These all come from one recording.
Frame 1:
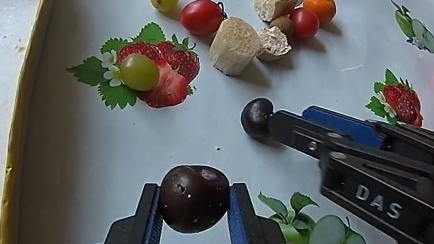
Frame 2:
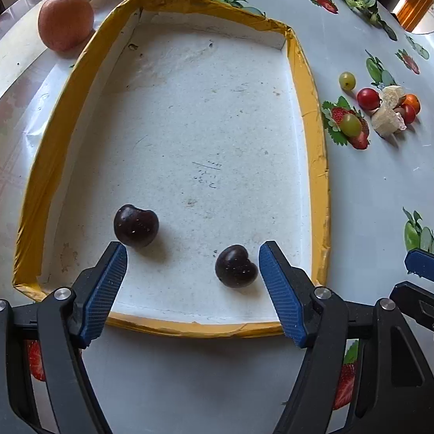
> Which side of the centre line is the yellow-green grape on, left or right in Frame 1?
left
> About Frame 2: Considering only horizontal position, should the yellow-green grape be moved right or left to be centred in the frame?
left
